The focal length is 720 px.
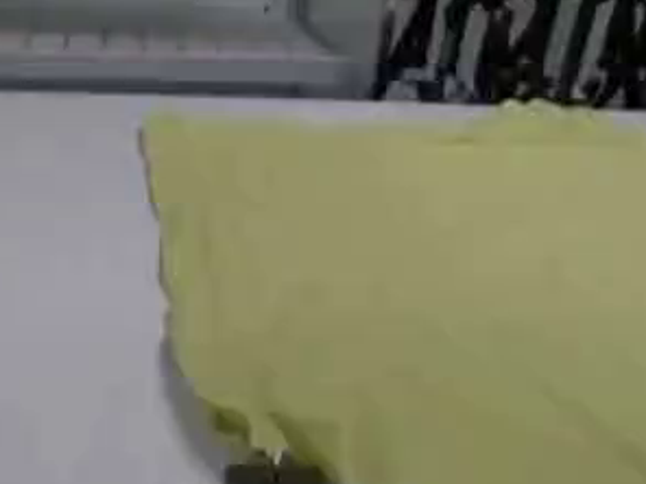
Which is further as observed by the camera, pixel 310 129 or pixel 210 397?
pixel 310 129

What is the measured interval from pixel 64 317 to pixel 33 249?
6.9 centimetres

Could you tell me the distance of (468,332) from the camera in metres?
0.333

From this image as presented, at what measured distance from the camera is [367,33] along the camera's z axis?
1064mm

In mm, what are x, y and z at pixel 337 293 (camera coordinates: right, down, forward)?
(6, 25, 351)

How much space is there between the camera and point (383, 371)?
298 mm

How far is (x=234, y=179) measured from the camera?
47.3 centimetres

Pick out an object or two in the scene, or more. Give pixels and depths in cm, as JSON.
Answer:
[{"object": "T-shirt", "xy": [535, 301], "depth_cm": 36.9}]

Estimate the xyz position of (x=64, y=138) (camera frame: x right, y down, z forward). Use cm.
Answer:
(-19.0, -7.6, 51.6)

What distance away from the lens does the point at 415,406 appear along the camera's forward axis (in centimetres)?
28.0

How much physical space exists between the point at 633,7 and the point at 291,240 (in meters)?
1.310

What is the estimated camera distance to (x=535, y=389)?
0.987ft

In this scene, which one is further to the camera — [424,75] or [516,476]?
[424,75]

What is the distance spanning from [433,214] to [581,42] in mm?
1095

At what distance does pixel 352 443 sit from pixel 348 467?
1.3cm

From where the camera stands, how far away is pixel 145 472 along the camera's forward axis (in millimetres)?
228

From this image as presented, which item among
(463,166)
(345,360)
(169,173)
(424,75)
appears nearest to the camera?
(345,360)

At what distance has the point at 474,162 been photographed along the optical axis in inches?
22.09
